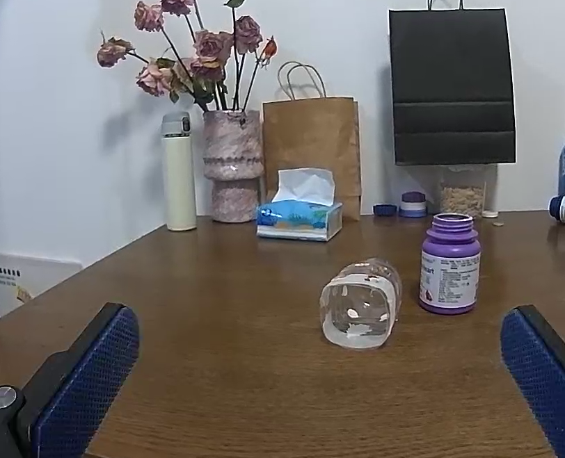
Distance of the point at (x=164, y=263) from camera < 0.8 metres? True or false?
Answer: true
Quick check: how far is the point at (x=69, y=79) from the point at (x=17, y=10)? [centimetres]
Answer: Around 33.9 centimetres, point to point.
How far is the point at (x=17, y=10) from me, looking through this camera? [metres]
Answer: Maybe 0.996 metres.
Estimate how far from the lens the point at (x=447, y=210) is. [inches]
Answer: About 33.4 inches from the camera.
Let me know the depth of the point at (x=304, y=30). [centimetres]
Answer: The depth is 90.2 centimetres.
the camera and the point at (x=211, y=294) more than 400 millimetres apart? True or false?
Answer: true
